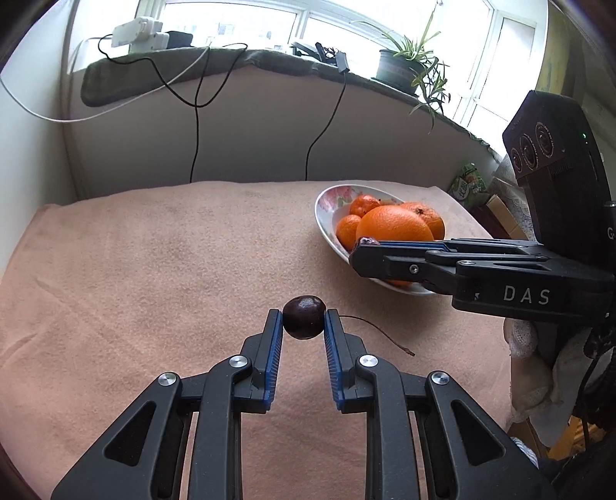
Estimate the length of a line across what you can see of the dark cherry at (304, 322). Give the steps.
Actual size: about 2.4 cm
Edge pixels: (304, 295), (304, 340)
Size in the image = 340 - 295 = 45 px
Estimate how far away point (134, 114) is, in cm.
26.4
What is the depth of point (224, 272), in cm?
19.8
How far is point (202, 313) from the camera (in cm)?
16.6
